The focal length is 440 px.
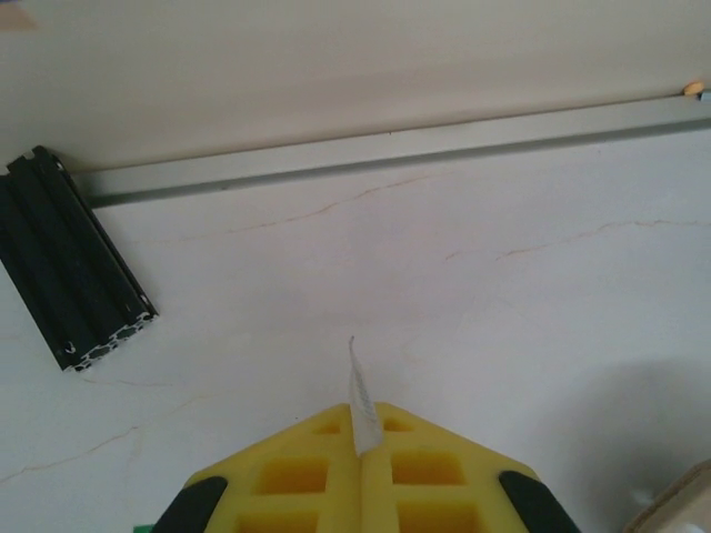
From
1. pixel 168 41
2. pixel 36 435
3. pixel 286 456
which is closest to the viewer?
pixel 286 456

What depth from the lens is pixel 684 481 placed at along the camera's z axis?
0.684 ft

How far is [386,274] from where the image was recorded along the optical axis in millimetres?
288

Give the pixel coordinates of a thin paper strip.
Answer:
[357, 393]

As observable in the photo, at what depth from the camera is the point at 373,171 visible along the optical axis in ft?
1.012

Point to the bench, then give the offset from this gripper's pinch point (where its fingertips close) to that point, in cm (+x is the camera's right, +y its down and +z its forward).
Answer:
(501, 288), offset (9.2, -2.1, 18.9)

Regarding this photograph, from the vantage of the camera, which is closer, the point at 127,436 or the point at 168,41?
the point at 168,41

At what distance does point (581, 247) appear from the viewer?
11.28 inches

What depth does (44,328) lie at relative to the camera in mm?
267

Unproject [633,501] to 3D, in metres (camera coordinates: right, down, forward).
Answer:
(0.159, 0.135, 0.247)

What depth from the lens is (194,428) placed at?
269 mm

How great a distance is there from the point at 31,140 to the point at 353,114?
0.222m

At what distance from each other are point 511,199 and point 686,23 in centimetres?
14.0

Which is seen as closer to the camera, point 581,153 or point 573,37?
point 573,37

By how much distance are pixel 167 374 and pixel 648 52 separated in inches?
14.64

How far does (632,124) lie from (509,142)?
0.090 m

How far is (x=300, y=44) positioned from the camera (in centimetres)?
24.1

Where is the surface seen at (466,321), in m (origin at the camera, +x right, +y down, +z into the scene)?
(0.070, 0.035, 0.278)

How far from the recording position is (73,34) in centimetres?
21.8
